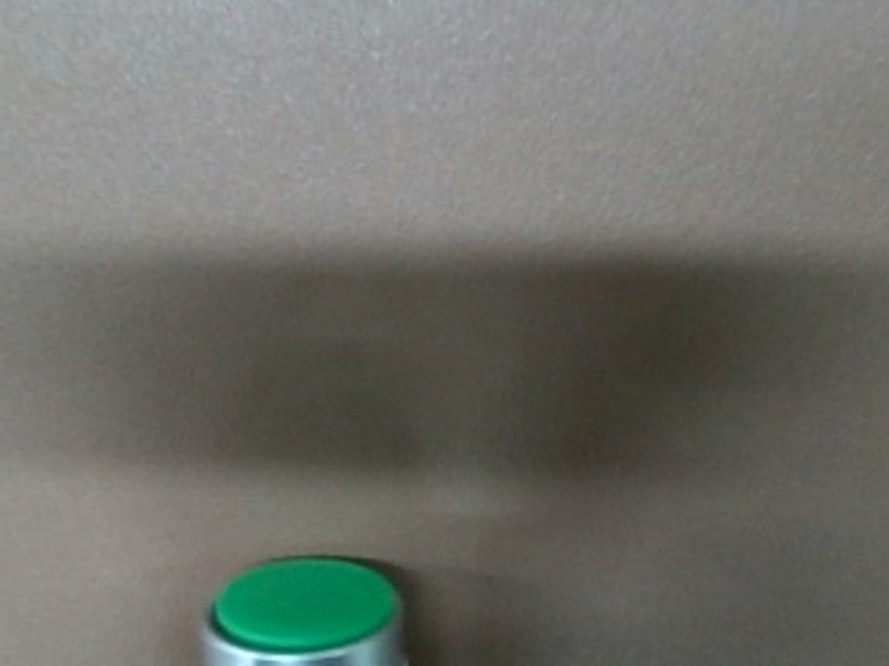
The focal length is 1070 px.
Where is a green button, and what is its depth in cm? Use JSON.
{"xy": [294, 606], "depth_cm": 14.3}
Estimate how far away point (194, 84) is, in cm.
13.4
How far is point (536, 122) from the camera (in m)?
0.136
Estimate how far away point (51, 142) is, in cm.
13.7
